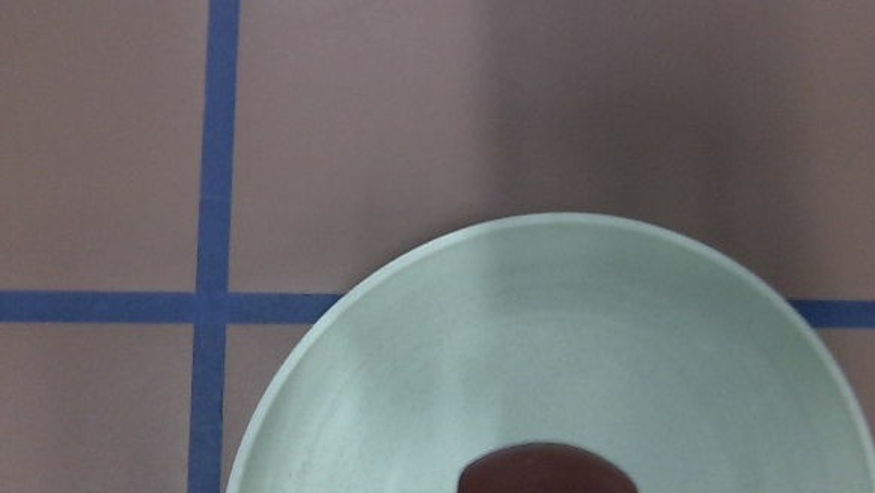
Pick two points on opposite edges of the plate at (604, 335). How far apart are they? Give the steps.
True span ≈ 17.9 cm
Edge pixels: (260, 403), (859, 413)
Apparent span = √((859 − 260)² + (413 − 403)²) = 599 px
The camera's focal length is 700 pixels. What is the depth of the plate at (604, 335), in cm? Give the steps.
Depth = focal length × true span ÷ apparent span = 700 × 17.9 ÷ 599 = 20.9 cm
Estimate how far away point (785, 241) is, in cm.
24.2
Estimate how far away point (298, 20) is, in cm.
22.9
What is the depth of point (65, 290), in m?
0.22
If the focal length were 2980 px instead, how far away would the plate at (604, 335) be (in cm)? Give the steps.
Depth = focal length × true span ÷ apparent span = 2980 × 17.9 ÷ 599 = 89.1 cm
